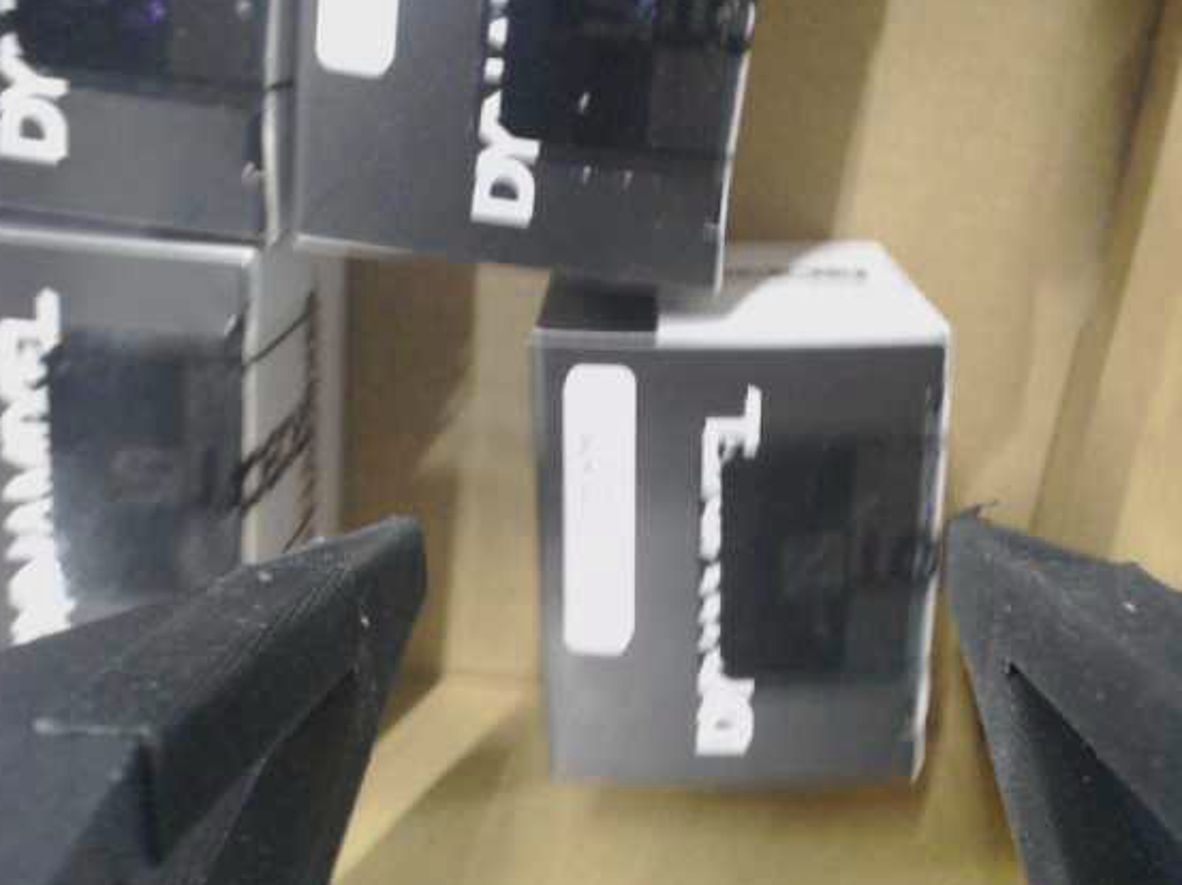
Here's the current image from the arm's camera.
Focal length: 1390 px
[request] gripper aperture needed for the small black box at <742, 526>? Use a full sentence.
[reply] The small black box at <742, 526> has a width of 4.7 cm.
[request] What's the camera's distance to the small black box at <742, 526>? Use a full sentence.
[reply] The picture puts the small black box at <742, 526> at a depth of 16.2 cm.
